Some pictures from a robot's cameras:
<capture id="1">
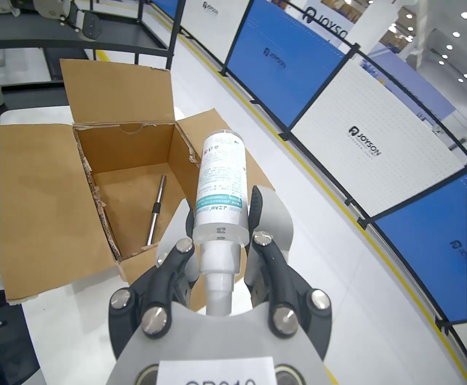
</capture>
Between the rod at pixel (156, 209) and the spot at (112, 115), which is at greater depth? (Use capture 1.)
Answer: That would be the rod at pixel (156, 209).
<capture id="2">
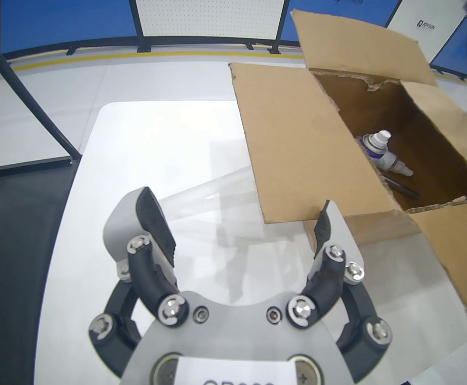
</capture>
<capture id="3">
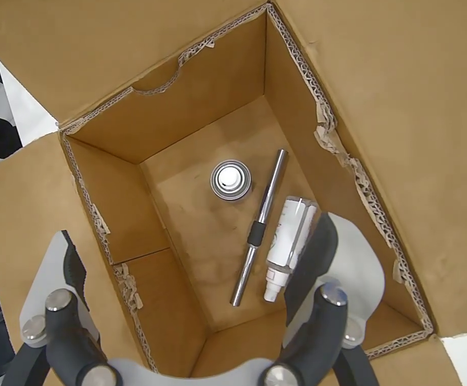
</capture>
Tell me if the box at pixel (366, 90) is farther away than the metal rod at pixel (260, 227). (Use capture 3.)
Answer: No.
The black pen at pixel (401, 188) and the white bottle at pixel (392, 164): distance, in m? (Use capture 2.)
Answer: Close to 0.053 m.
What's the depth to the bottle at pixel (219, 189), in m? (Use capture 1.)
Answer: It's roughly 0.111 m from the lens.
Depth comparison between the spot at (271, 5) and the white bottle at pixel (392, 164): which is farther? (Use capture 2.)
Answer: It's the spot at (271, 5).
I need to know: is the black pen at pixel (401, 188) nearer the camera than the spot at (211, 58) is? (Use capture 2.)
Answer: Yes.
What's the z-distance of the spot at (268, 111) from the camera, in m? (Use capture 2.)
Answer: Roughly 0.189 m.
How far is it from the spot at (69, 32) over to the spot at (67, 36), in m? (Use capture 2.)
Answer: Somewhere around 0.040 m.
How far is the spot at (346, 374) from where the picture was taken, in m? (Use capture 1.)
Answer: Its depth is about 1.008 m.
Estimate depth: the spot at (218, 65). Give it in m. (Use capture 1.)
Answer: Close to 2.810 m.
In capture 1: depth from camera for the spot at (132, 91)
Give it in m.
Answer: Roughly 0.390 m from the viewpoint.
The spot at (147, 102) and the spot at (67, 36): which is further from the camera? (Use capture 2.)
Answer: I'd go with the spot at (67, 36).
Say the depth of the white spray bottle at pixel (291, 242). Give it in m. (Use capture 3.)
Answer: It's roughly 0.312 m from the lens.
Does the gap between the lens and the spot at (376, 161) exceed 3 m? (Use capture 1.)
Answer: No.
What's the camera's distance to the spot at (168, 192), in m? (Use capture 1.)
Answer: That's 0.524 m.
